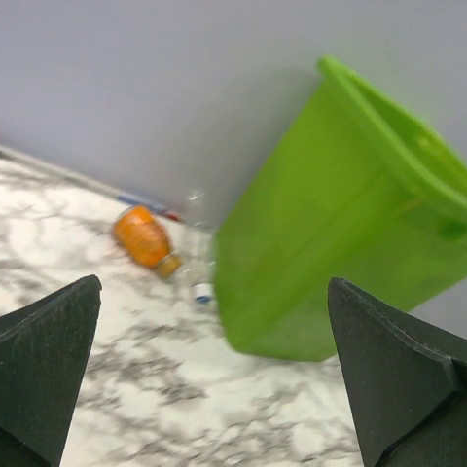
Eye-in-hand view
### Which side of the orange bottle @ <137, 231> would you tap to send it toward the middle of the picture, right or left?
Left.

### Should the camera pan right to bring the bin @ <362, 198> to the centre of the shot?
Yes.

